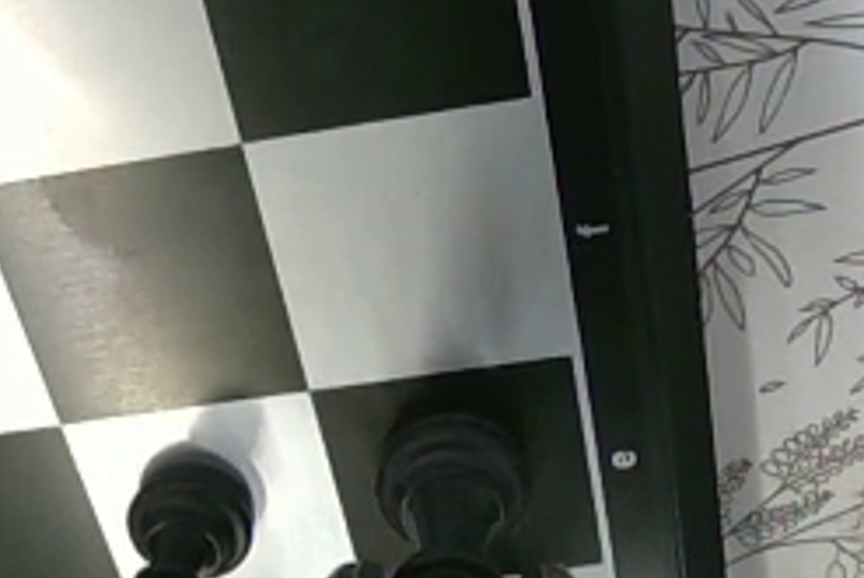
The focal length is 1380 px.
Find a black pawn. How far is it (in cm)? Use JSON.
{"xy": [190, 516], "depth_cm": 16.8}
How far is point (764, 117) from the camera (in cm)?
16.2
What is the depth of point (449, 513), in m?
0.16
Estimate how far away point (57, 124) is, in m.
0.15
